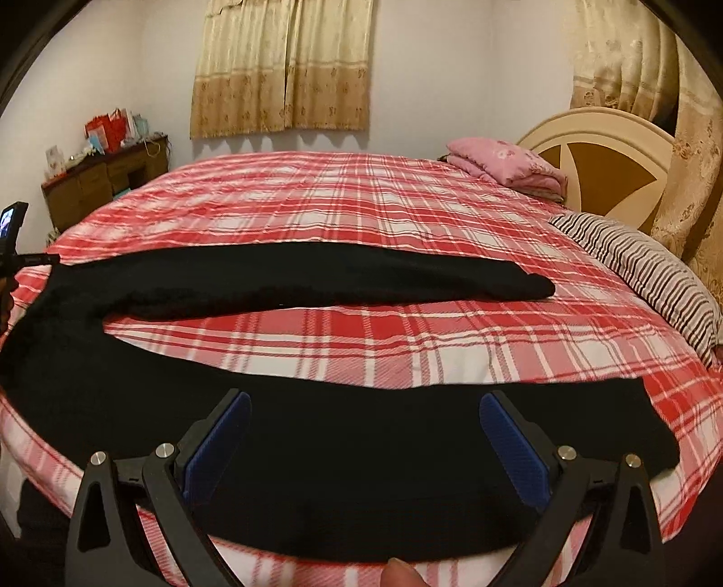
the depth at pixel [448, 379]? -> 20.8 cm
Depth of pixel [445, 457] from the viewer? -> 15.7 cm
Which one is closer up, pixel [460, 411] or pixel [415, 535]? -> pixel [415, 535]
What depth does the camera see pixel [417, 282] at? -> 32.3 cm
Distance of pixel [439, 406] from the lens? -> 18.9 cm
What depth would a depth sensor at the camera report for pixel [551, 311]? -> 29.4 cm
